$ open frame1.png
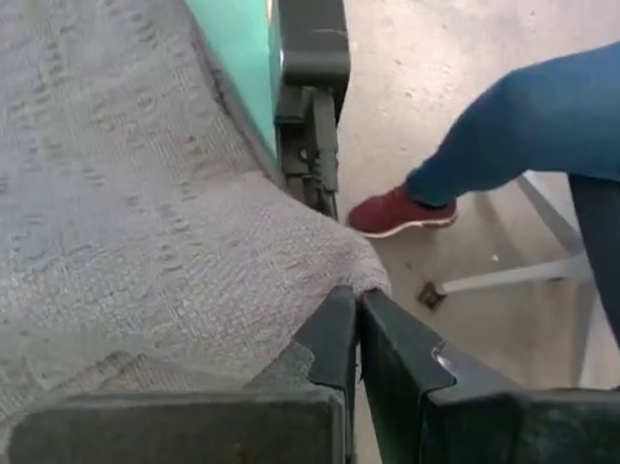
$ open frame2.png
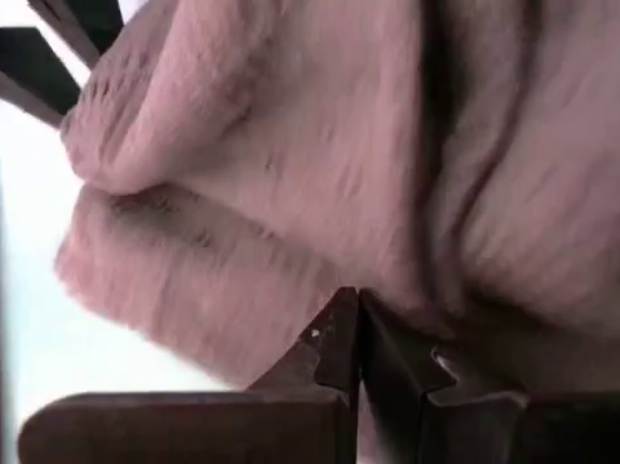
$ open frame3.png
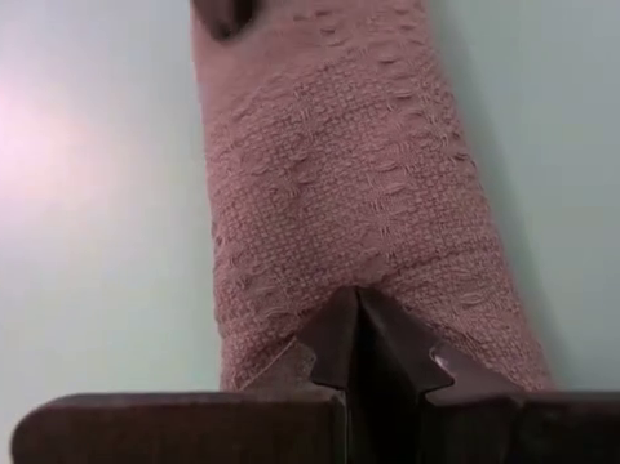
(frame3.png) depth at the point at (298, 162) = 11 centimeters.
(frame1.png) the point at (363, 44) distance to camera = 149 centimeters.
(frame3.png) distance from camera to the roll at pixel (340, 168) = 11 centimeters.
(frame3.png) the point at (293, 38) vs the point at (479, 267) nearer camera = The point at (479, 267).
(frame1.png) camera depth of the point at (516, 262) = 123 centimeters.
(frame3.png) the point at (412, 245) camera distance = 10 centimeters.
